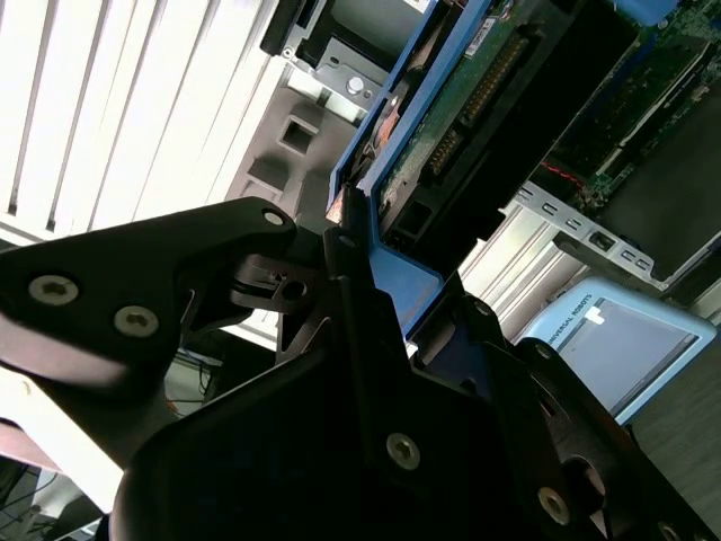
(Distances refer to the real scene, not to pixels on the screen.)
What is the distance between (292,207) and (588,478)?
0.409 metres

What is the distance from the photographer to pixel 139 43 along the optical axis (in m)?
0.396

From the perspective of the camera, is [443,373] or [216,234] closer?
[216,234]

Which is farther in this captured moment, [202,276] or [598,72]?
[598,72]

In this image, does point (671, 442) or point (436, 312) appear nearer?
point (436, 312)

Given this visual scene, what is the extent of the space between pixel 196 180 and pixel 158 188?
43 millimetres

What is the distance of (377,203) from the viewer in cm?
15.1

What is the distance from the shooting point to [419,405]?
78 millimetres

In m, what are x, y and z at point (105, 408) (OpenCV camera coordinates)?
(-0.038, 0.021, 0.066)

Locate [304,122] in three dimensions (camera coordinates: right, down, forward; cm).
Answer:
(-4.8, -12.8, 39.2)

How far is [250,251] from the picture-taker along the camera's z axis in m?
0.099

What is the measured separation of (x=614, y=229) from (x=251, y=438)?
461 mm

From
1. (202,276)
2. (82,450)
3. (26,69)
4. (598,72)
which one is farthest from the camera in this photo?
(26,69)

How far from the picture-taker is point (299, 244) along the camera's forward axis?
113mm

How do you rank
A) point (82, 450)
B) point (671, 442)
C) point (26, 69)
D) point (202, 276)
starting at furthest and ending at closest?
1. point (671, 442)
2. point (26, 69)
3. point (202, 276)
4. point (82, 450)

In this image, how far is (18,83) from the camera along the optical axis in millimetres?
412

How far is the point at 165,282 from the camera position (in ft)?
0.255

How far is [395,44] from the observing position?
0.259 meters

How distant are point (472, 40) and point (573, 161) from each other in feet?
1.047

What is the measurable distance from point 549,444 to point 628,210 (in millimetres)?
424

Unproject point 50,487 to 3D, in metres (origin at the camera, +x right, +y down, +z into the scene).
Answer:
(-1.292, 0.918, 1.843)

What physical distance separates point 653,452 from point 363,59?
94.55 inches

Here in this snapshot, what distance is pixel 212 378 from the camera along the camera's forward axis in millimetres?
1407
